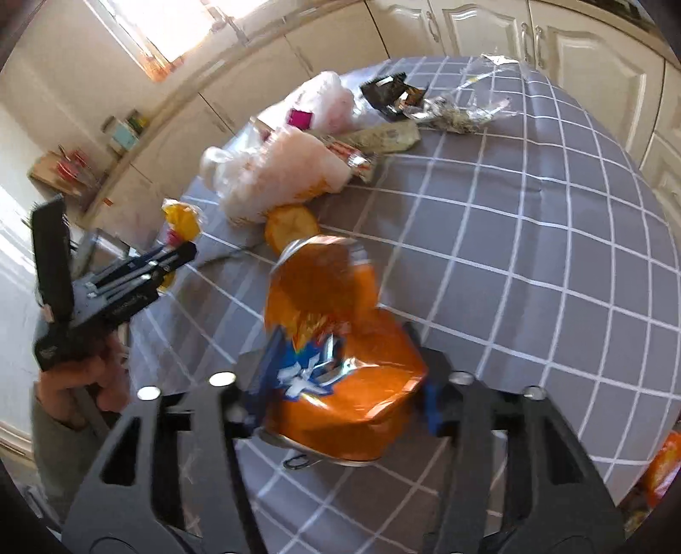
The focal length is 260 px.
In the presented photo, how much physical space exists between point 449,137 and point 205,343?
0.254 metres

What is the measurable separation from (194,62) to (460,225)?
1743 millimetres

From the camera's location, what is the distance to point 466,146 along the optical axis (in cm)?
16.8

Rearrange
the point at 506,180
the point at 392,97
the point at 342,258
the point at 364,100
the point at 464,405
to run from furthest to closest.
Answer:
1. the point at 364,100
2. the point at 392,97
3. the point at 506,180
4. the point at 342,258
5. the point at 464,405

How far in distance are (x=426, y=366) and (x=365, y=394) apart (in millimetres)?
23

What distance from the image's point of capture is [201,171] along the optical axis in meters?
0.237

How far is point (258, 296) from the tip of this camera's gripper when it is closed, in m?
0.083

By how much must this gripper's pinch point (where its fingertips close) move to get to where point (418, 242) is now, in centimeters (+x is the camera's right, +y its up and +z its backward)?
(4.4, 4.9, -2.1)

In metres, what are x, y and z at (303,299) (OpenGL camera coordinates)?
(-0.016, -0.015, -0.108)

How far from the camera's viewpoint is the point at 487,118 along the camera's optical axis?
0.172m

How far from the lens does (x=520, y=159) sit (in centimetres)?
14.3

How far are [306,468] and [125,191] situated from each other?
125.4 cm

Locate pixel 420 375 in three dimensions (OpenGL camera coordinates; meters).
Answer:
(0.027, -0.038, -0.081)

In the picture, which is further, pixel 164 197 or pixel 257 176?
pixel 164 197

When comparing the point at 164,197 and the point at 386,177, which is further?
the point at 164,197

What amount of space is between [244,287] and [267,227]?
5.6 centimetres

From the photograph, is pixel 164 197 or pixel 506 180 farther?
pixel 164 197

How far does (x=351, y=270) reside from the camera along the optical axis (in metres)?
0.102

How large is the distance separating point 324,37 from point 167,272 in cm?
120.6

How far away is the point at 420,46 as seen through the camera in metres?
0.802

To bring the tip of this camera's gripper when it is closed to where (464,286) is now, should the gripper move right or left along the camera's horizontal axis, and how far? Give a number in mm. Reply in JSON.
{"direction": "right", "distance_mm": 62}

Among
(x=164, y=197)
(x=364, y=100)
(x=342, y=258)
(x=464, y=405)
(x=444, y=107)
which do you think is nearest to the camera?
(x=464, y=405)

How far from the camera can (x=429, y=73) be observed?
0.782 ft

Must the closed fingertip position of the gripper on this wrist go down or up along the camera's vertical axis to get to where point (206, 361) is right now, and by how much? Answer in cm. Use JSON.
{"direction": "down", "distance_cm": 4.0}

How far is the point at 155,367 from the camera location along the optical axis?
19.7 centimetres

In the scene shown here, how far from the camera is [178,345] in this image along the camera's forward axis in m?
0.197

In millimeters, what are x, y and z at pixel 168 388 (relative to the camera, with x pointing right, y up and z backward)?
(-156, -113, -178)
